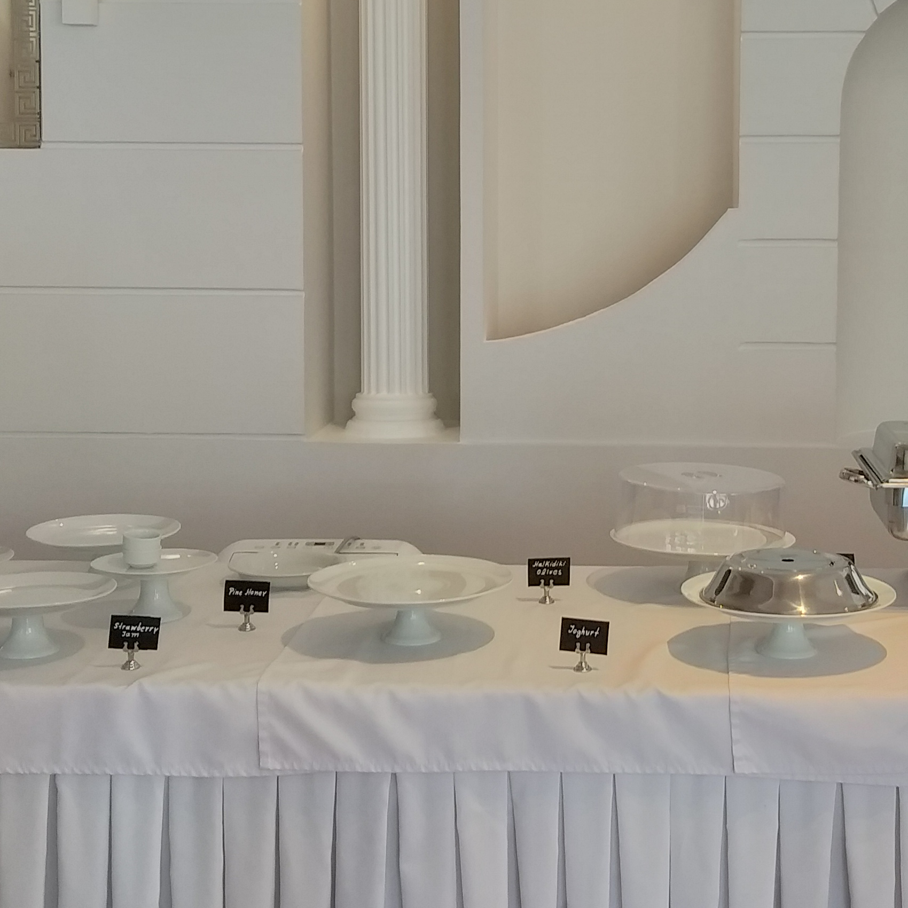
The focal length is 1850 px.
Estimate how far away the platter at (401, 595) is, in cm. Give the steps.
Opposite edges: (310, 583), (506, 583)
True size ~ 31.1 cm
Apparent size = 506 - 310 = 196 px
Depth = focal length * true size / apparent size = 1850 * 31.1 / 196 = 293.5 cm
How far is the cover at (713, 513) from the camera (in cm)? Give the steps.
Opposite edges: (611, 529), (791, 540)
True size ~ 31.1 cm
Apparent size = sqrt((791 - 611)**2 + (540 - 529)**2) = 180 px
Depth = focal length * true size / apparent size = 1850 * 31.1 / 180 = 319.6 cm
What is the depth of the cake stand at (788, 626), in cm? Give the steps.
Opposite edges: (681, 592), (894, 600)
True size ~ 32.8 cm
Apparent size = sqrt((894 - 681)**2 + (600 - 592)**2) = 213 px
Depth = focal length * true size / apparent size = 1850 * 32.8 / 213 = 284.9 cm
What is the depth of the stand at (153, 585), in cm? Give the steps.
Opposite edges: (92, 563), (216, 563)
True size ~ 20.8 cm
Apparent size = 216 - 92 = 124 px
Depth = focal length * true size / apparent size = 1850 * 20.8 / 124 = 310.3 cm
